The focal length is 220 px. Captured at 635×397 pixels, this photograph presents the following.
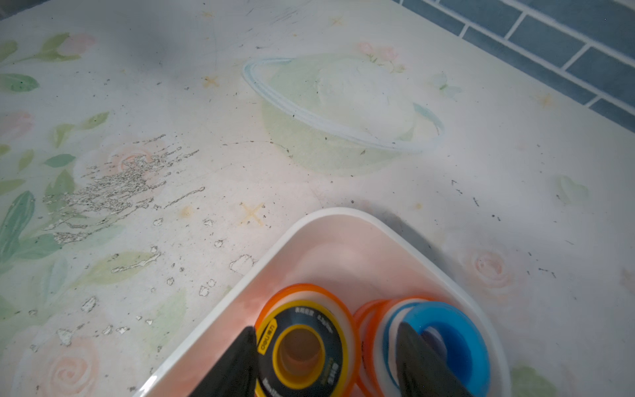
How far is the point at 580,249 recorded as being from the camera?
0.240 m

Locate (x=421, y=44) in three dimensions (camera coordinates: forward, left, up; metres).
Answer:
(0.358, -0.162, 0.241)

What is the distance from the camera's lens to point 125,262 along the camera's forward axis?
20.5 centimetres

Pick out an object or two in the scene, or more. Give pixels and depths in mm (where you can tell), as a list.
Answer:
- blue spool (450, 338): 140 mm
- black-faced spool (301, 354)

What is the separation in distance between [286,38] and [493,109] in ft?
1.037

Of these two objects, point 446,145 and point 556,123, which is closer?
point 446,145

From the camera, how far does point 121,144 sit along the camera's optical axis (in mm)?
252

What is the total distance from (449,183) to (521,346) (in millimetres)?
158

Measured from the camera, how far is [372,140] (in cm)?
27.6

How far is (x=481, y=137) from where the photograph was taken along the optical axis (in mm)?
291

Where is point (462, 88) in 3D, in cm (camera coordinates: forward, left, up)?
(32.5, -20.7, 15.9)

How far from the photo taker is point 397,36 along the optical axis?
1.186ft

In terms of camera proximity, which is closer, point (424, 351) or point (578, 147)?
point (424, 351)

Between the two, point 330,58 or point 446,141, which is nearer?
point 446,141

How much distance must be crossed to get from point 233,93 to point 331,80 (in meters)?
0.133

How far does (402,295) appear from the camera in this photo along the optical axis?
0.197 meters

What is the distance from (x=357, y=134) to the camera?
0.277 meters

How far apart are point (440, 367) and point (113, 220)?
285 millimetres
